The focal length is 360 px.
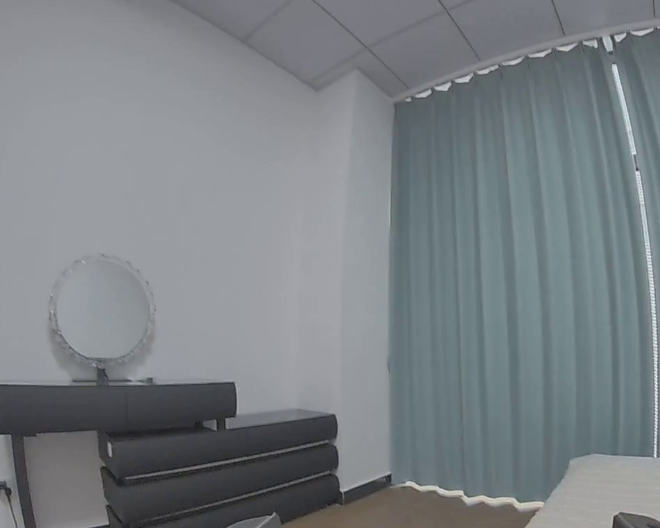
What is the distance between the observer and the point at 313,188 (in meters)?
2.59

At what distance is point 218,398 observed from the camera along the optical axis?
5.244ft

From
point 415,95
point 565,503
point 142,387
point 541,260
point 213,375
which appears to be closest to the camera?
point 565,503

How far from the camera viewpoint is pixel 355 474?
1.97 m

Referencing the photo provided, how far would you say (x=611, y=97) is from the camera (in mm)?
1666

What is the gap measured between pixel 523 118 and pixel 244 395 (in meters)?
2.40

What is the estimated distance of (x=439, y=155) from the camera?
2.48 metres

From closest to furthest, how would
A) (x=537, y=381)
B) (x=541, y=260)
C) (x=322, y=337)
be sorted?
(x=537, y=381) < (x=541, y=260) < (x=322, y=337)

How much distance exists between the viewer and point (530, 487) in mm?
1476

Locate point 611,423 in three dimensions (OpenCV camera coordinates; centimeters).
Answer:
(135.0, 74.4, 127.3)

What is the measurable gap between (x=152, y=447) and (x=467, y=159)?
2.38m

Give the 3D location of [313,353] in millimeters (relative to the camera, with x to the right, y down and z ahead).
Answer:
(-118, 544, 2242)

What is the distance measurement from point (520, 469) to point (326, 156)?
2367 millimetres

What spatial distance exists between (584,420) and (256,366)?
6.165ft

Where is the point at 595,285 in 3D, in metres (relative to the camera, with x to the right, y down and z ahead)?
(1.333, 0.056, 1.516)

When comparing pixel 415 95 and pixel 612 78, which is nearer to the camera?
pixel 612 78

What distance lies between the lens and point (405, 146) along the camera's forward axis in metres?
2.73

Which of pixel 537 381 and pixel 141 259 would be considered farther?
pixel 141 259

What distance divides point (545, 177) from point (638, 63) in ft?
3.23

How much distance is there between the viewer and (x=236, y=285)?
7.092ft

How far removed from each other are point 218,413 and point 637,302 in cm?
209.9

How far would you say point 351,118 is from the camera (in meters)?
2.52

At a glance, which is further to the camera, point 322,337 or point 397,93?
point 397,93
